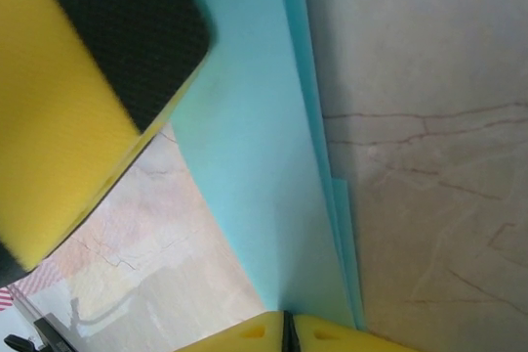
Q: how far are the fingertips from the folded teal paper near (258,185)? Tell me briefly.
The separation between the fingertips and the folded teal paper near (258,185) measures 1.5 in.

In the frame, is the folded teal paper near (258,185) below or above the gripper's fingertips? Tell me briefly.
In the frame, the folded teal paper near (258,185) is above the gripper's fingertips.

